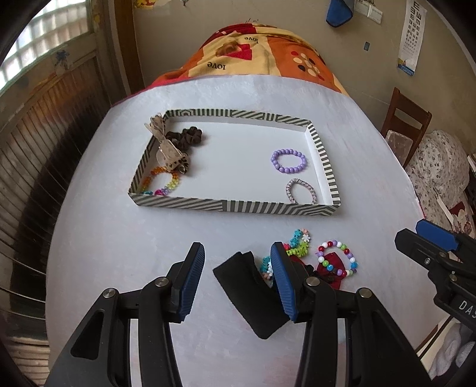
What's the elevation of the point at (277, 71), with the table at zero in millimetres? 78 mm
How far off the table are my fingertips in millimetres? 116 mm
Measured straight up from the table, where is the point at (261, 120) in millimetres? 16 mm
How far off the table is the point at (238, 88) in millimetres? 45 mm
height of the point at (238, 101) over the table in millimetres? 28 mm
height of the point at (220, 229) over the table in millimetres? 0 mm
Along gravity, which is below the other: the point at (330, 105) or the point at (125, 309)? The point at (330, 105)
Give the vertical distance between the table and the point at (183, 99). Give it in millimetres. 29 mm
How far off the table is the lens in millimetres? 245 mm
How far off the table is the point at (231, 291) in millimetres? 24 mm
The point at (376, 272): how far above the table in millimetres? 0 mm
